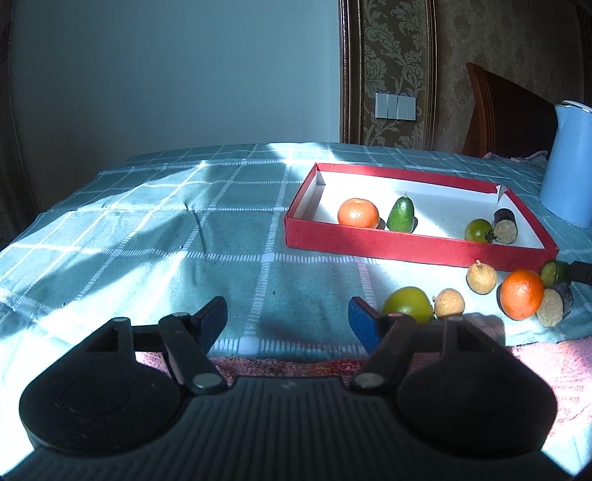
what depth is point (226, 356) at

Approximately 0.166m.

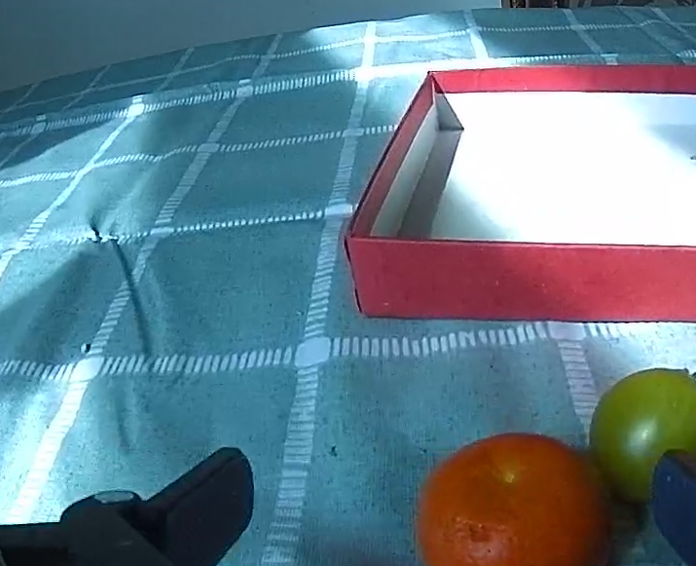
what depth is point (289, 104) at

Approximately 0.487m.

